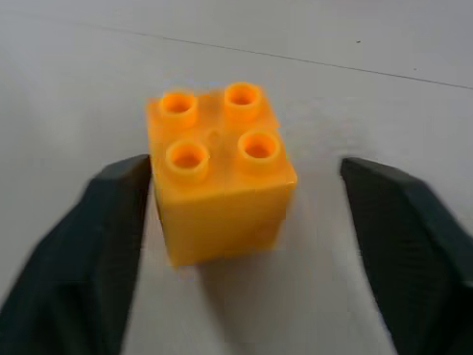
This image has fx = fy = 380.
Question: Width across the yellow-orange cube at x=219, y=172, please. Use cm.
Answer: ~3.1 centimeters

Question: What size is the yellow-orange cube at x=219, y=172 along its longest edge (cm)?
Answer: ~4.6 centimeters

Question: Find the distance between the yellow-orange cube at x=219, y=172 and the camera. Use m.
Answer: ~0.086 meters

